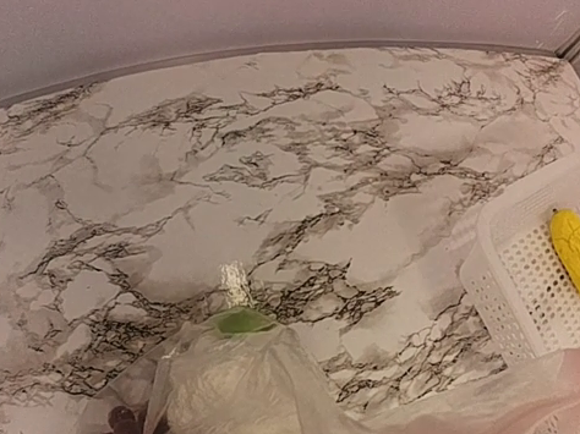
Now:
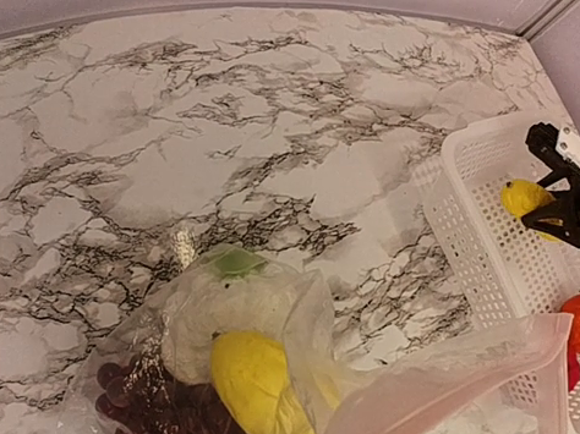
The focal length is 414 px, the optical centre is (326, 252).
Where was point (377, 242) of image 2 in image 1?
[417, 305]
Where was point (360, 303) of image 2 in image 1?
[399, 372]
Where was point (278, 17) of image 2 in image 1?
[306, 61]
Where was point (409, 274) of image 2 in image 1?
[451, 336]
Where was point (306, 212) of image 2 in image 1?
[342, 278]
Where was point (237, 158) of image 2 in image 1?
[269, 223]
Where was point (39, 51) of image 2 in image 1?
[60, 114]
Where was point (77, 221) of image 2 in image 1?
[106, 296]
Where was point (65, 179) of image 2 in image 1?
[92, 251]
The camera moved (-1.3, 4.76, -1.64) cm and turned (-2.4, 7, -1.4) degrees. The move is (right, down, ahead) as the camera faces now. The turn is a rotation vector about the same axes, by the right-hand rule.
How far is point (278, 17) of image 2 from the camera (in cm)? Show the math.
In image 1: (306, 61)
Lens distortion: too large to triangulate
Depth ≈ 47.1 cm
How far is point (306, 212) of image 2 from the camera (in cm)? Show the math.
In image 1: (342, 278)
Lens distortion: small
Without the rotation = (342, 278) rotated by (2.4, -7, 1.4) degrees = (291, 260)
Shift in y = 260 − 212 = 48 px
Pixels from centre = 260 − 252 = 8 px
Depth = (focal length × move down − pixels from centre × move ahead) / shift = (414 × 4.76 − 8 × (-1.64)) / 48 = (1970.64 − (-13.12)) / 48 = 1983.76 / 48 = 41.3 cm
